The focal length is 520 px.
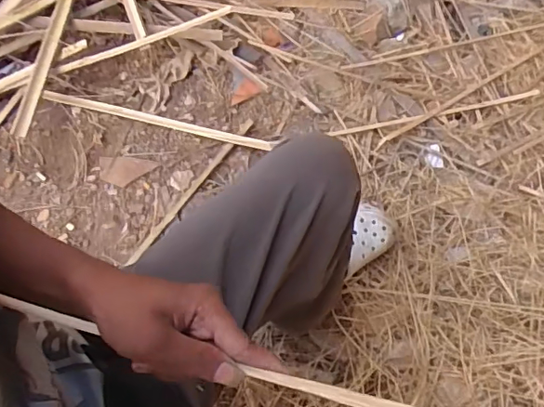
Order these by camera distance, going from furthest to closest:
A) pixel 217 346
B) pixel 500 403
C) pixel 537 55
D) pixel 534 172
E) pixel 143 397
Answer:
pixel 537 55 > pixel 534 172 > pixel 500 403 > pixel 143 397 > pixel 217 346

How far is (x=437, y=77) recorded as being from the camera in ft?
3.67

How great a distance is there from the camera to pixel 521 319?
89.1 centimetres

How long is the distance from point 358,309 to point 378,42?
0.60 meters

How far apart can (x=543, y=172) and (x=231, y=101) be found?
657 mm

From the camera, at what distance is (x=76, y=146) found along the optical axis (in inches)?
43.20

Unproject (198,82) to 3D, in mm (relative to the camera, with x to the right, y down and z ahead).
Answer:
(-164, -272, 1165)

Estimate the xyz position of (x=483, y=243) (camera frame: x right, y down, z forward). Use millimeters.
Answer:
(393, 75, 982)

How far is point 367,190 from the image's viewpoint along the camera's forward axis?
3.426 feet

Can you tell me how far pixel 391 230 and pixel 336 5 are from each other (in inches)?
22.16

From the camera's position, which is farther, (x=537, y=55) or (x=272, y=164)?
(x=537, y=55)

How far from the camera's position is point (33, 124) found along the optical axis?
3.699ft

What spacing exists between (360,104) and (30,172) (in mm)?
698

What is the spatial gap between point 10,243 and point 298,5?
95.2 cm

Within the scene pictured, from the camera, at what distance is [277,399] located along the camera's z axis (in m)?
0.86

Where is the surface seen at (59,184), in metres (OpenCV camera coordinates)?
(-0.430, -0.039, 1.052)

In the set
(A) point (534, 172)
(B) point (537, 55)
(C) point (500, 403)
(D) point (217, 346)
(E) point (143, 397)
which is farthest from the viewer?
(B) point (537, 55)

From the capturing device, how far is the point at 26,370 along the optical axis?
1.381 feet

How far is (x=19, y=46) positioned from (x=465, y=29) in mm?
995

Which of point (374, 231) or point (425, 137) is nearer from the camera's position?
point (374, 231)

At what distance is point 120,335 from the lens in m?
0.35

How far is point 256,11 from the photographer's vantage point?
3.859 ft

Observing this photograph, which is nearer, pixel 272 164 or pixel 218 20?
pixel 272 164
